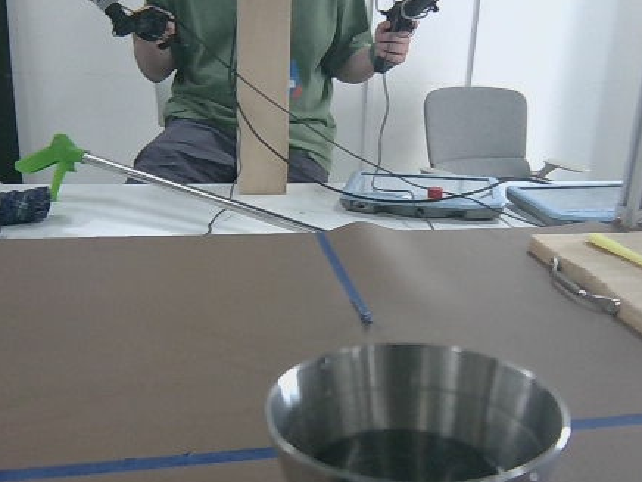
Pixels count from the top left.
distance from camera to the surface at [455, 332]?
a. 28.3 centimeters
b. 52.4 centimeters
b
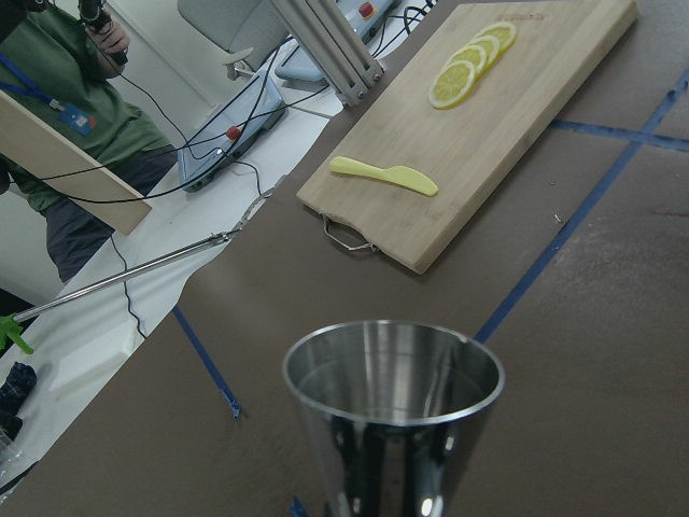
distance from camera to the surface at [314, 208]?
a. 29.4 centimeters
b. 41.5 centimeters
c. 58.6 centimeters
c
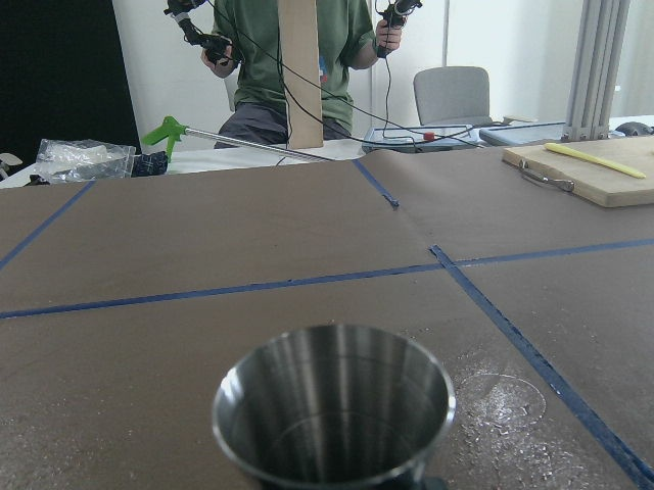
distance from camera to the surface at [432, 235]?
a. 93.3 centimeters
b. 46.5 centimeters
b
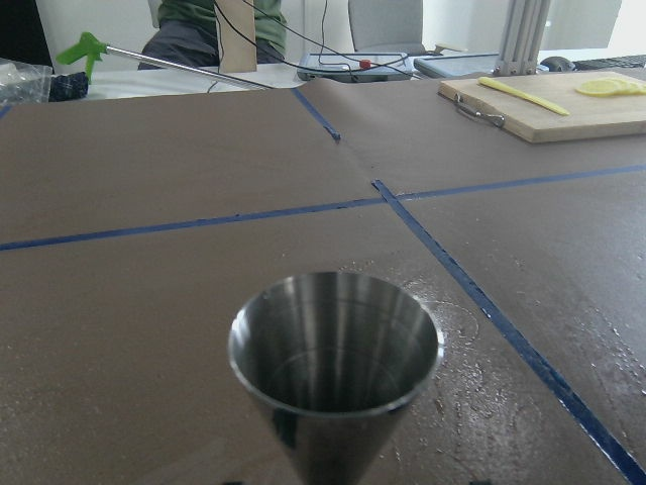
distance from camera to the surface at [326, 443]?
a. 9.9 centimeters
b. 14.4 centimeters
a
